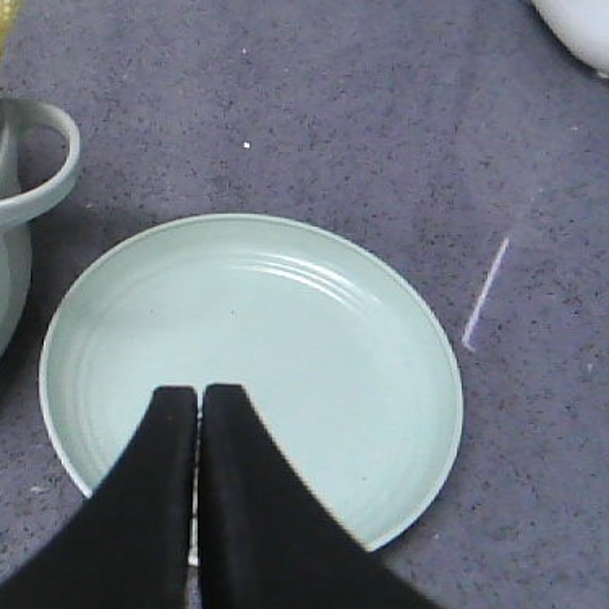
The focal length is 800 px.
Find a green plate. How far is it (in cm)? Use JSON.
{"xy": [269, 305], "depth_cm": 42.9}
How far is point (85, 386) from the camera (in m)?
0.385
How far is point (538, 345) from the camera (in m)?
0.436
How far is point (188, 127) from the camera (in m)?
0.546
